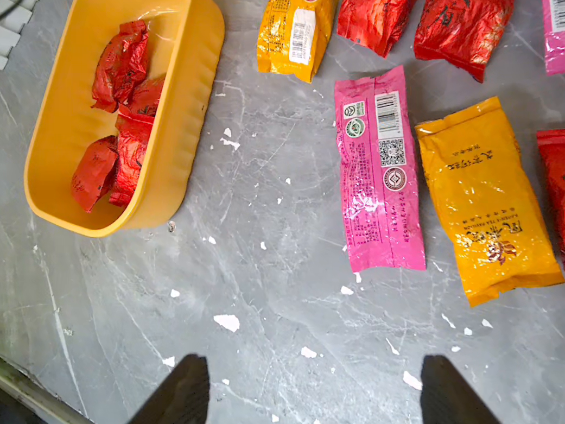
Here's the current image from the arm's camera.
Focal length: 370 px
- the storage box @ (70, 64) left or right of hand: Left.
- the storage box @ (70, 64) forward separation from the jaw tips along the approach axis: 318 mm.
